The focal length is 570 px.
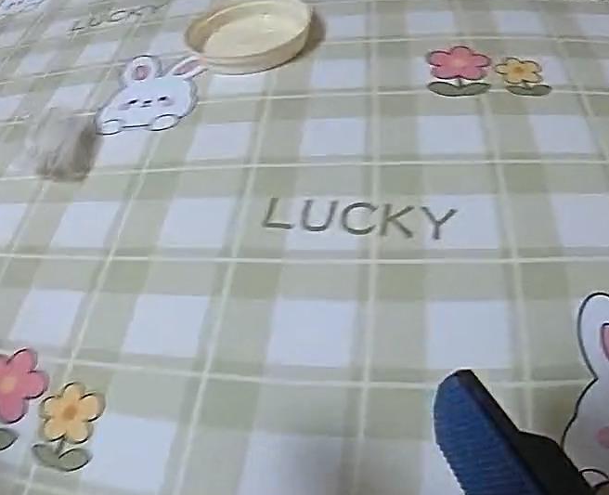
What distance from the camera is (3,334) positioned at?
10.10 inches

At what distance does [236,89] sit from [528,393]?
256 millimetres

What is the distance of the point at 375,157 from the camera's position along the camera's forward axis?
0.302 m

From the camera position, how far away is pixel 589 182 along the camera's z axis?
27.1 cm

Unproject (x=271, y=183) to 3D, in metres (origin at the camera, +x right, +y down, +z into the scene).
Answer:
(-0.017, -0.034, 0.299)

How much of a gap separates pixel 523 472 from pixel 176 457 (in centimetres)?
16.1

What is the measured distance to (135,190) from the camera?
12.21 inches

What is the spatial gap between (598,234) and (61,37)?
17.89 inches

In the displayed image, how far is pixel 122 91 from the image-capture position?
379 millimetres

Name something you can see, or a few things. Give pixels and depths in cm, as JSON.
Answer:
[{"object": "wrapper", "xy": [61, 149], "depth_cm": 34.3}, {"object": "lid", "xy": [250, 32], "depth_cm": 40.1}]

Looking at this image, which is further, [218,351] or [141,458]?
[218,351]

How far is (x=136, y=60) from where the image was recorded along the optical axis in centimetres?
40.6

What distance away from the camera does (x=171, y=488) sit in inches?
7.95

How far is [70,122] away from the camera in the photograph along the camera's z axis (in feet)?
1.198

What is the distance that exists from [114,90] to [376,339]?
0.268 m

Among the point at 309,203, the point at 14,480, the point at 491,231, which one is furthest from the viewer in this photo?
the point at 309,203

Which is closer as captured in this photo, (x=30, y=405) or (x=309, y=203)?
(x=30, y=405)

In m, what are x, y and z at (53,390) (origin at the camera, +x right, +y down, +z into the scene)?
(-0.111, 0.066, 0.234)
